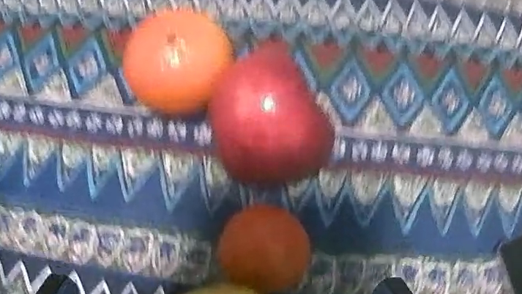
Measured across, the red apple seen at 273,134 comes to 2.2 inches.
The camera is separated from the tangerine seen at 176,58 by 9.7 inches.
